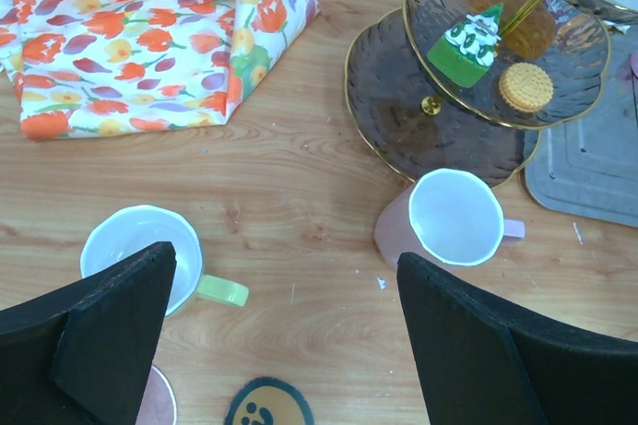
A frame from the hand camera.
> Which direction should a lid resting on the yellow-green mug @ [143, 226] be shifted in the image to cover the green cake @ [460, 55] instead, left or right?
right
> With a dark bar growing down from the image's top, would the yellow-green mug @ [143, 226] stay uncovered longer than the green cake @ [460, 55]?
yes
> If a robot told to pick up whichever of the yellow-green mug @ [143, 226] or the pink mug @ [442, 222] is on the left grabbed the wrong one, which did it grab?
the pink mug
